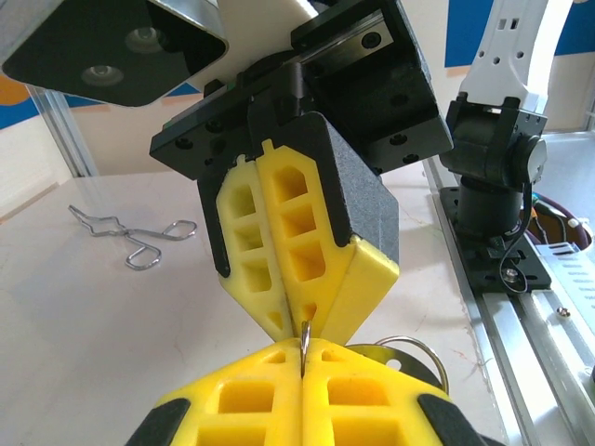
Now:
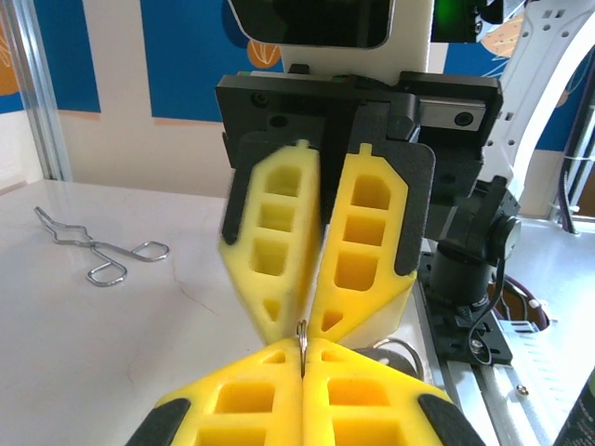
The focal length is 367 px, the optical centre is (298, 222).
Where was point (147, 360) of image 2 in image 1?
[191, 331]
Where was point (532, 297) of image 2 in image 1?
[571, 217]
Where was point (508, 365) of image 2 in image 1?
[547, 289]
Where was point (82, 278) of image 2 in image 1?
[121, 265]
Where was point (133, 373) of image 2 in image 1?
[180, 344]
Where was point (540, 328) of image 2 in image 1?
[581, 247]
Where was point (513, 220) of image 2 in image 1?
[535, 140]
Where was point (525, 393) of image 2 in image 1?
[566, 315]
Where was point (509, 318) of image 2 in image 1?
[546, 241]
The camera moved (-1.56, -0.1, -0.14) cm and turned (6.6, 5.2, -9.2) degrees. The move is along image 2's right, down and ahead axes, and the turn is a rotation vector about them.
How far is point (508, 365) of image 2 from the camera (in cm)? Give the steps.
In image 1: (547, 289)
Lens distortion: small
With the camera's turn undone = (547, 289) rotated by (-6.6, -5.2, 9.2) degrees = (492, 365)
Parallax in x = 492 - 508 = -16 px
Pixels from centre = 492 - 298 = 194 px
Depth = (focal length * move right - pixels from centre * move ahead) / parallax = (367 * (-1.56) - 194 * (-0.14)) / (-16) = (-572.52 - (-27.16)) / (-16) = -545.36 / (-16) = 34.1 cm
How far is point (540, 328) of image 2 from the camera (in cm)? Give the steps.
In image 1: (581, 247)
Lens distortion: small
With the camera's turn undone = (581, 247) rotated by (-6.6, -5.2, 9.2) degrees = (526, 328)
Parallax in x = 526 - 540 = -14 px
Pixels from centre = 526 - 298 = 228 px
Depth = (focal length * move right - pixels from centre * move ahead) / parallax = (367 * (-1.56) - 228 * (-0.14)) / (-14) = (-572.52 - (-31.92)) / (-14) = -540.6 / (-14) = 38.6 cm
